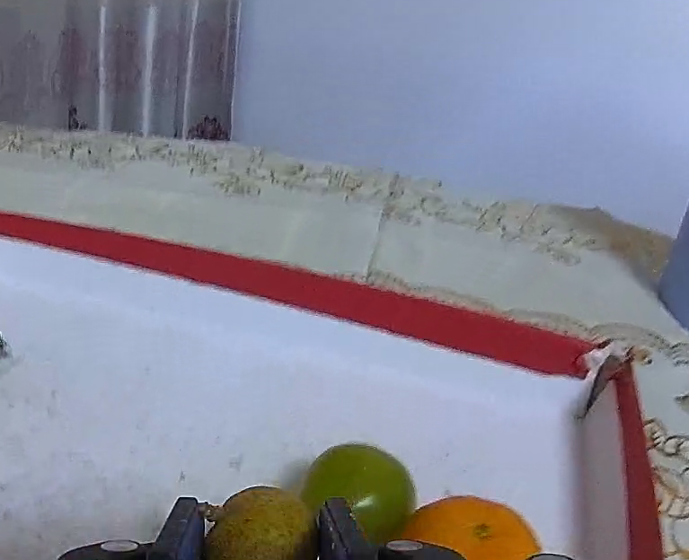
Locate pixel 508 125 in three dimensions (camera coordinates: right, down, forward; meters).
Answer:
(0.266, -0.250, 1.041)

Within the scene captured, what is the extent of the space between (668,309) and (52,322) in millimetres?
375

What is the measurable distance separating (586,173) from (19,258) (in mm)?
897

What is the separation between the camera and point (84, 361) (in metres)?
0.254

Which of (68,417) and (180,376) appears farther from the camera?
(180,376)

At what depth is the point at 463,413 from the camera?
261 millimetres

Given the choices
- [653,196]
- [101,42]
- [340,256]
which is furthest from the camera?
[101,42]

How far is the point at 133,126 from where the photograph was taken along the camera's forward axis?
119.2 cm

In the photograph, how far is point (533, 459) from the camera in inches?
9.51

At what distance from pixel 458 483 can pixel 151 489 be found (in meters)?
0.105

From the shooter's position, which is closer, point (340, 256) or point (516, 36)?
point (340, 256)

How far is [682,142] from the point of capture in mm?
912

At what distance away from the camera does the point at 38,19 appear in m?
0.908

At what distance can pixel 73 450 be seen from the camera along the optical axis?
20.8cm

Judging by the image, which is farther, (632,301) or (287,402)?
(632,301)

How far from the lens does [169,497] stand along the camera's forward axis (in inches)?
7.78

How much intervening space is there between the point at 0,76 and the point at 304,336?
0.840m

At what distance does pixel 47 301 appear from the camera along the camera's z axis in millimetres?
292

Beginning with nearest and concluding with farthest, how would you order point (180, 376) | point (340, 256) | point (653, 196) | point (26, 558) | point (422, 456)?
point (26, 558), point (422, 456), point (180, 376), point (340, 256), point (653, 196)

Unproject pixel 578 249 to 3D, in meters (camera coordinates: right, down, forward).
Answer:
(0.176, -0.025, 0.486)

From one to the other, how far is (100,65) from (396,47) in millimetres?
511

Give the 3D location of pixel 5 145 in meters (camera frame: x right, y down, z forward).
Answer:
(-0.292, -0.125, 0.529)

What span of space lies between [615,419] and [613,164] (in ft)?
2.754
